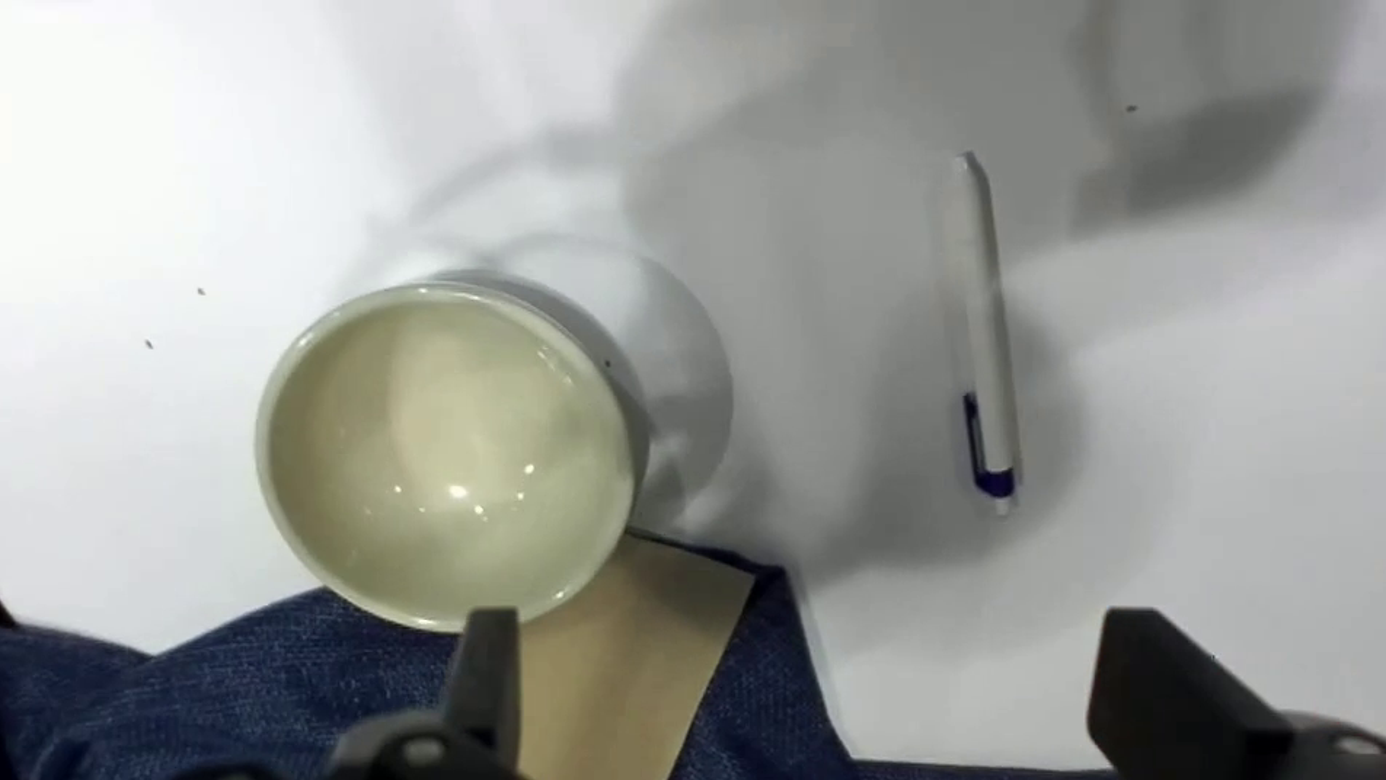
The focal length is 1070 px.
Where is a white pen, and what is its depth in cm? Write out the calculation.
Pixel: (984, 335)
Endpoints: (963, 153), (1000, 512)
Size in pixels = √((1000 − 963)² + (512 − 153)²) = 361 px
Real size ≈ 14.1 cm
Distance from the camera = focal length × real size / size in pixels = 1070 × 14.1 / 361 = 41.8 cm
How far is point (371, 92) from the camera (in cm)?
36.4
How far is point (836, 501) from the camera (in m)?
0.44
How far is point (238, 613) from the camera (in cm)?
46.4
